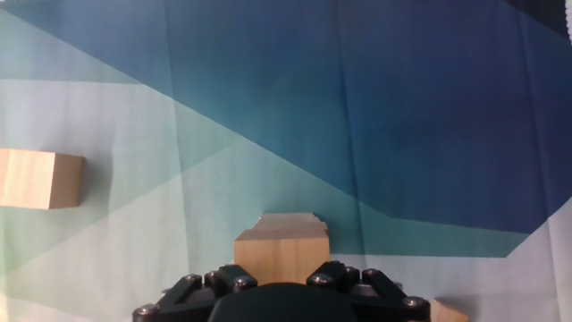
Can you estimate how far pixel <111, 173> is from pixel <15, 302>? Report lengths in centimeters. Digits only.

18.5

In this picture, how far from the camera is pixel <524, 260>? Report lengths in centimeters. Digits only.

46.7

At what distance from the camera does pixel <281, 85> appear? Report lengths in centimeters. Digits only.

48.6

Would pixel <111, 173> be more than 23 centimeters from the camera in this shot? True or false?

True.

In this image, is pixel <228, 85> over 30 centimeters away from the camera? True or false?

True.

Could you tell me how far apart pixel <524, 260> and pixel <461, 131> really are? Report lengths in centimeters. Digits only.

16.5

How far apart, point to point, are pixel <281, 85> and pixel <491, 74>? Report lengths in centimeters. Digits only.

25.1

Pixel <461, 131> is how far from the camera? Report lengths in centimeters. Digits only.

47.9

